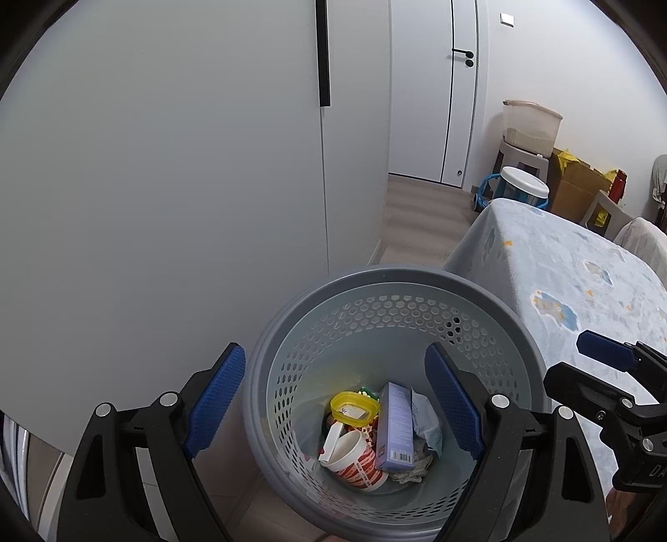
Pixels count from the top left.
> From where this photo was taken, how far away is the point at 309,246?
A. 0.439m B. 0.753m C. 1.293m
A
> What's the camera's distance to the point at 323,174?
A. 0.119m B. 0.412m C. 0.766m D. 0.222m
B
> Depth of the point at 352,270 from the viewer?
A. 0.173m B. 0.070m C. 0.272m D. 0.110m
C
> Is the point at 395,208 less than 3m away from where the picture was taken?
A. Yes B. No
A
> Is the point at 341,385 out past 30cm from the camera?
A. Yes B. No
A
